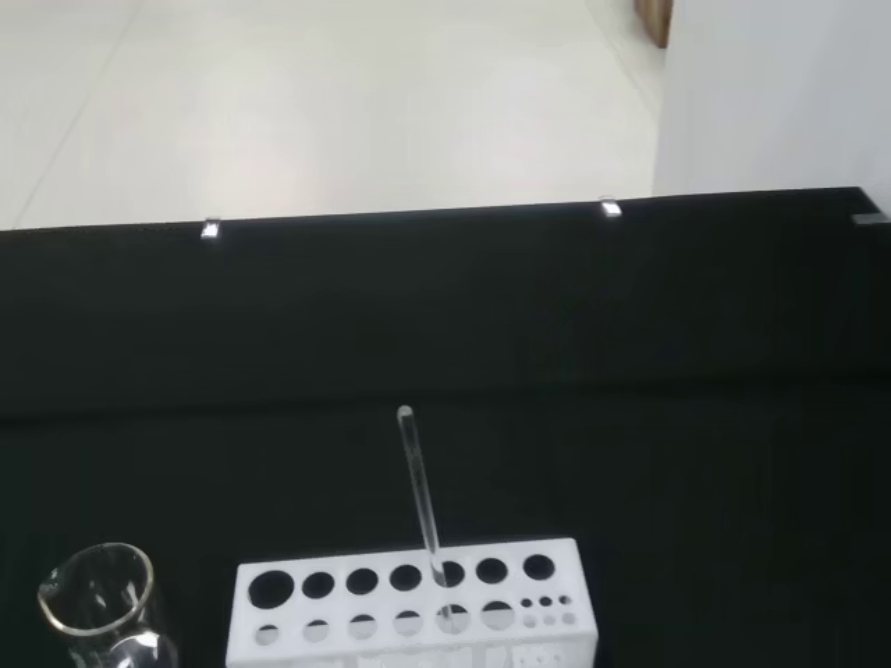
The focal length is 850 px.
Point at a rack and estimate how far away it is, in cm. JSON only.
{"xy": [419, 603], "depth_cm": 54.5}
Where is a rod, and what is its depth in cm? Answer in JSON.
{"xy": [419, 493], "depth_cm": 49.6}
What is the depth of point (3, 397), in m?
0.82
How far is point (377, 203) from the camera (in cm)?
242.5
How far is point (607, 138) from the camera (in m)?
2.71
